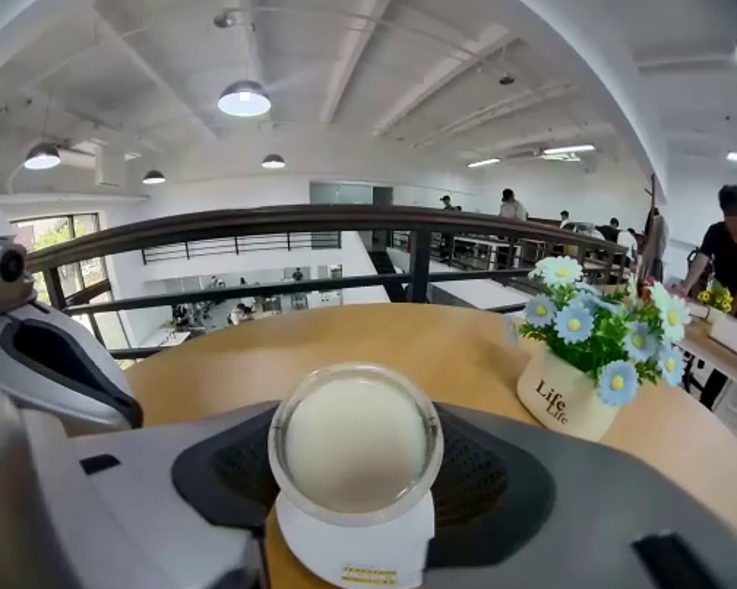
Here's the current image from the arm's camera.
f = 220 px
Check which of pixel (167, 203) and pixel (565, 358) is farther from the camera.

Pixel (167, 203).

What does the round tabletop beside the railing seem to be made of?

Wood or wood laminate.

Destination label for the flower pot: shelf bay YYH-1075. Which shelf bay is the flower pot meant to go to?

YYH-1075

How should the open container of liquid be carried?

Upright and slowly, to avoid spilling.

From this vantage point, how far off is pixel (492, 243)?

I'd estimate 352.6cm.

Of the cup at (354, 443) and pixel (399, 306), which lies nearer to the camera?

The cup at (354, 443) is the nearer one.

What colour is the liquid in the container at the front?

The liquid is a creamy off-white.

